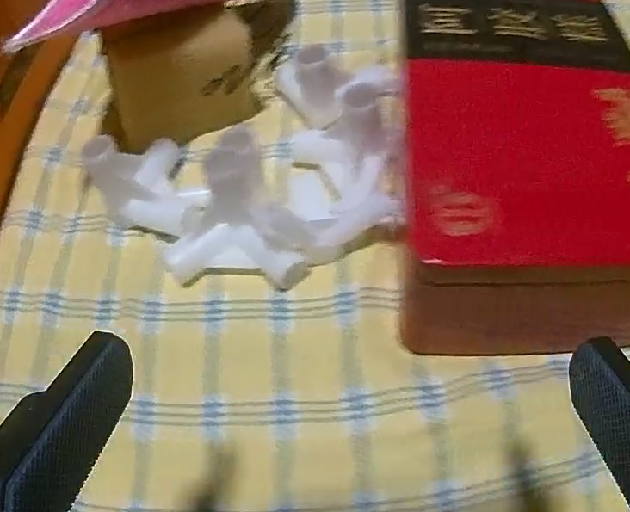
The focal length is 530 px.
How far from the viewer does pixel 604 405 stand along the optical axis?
0.294 ft

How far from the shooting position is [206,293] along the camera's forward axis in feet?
0.79

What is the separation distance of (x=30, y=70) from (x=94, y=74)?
0.06 metres

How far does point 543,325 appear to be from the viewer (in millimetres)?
188

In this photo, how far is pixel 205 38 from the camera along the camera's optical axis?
254mm

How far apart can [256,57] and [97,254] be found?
0.17 metres

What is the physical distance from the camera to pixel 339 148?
26.8 centimetres

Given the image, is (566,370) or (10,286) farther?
(10,286)

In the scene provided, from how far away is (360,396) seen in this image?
210mm

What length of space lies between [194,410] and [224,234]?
0.08 meters

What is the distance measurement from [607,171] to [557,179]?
0.85 inches

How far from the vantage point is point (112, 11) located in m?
0.20

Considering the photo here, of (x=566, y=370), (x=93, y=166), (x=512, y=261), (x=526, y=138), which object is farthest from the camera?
(x=93, y=166)

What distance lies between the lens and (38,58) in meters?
0.29

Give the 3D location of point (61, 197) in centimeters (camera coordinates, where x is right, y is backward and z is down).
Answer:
(-14.2, -27.3, -2.9)

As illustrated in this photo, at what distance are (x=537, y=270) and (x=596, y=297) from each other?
1.31 inches

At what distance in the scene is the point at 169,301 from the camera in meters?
0.24

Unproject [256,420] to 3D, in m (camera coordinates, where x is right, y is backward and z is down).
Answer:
(-0.024, -0.207, 0.067)

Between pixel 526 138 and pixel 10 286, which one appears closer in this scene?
pixel 526 138

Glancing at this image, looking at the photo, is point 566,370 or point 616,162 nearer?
point 616,162

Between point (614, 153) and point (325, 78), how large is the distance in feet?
0.49

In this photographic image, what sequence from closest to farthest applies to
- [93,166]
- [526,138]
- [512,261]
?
[512,261] < [526,138] < [93,166]

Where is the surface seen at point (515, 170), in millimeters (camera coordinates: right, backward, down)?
(70, -173, -28)
